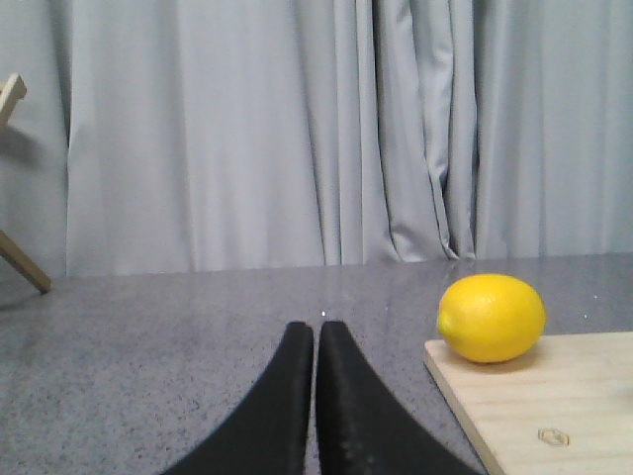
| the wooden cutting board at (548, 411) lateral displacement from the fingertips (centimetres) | right by 14.7 |
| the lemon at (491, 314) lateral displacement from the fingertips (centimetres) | right by 12.6 |
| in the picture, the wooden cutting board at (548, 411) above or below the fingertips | below |
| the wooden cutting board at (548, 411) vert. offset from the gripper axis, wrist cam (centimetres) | down by 15.0 |
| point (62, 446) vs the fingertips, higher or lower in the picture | lower |
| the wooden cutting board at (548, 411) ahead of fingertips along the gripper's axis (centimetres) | 14.7 |
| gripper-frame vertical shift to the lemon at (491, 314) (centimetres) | down by 11.4 |
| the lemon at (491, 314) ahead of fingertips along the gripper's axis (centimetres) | 20.2 |
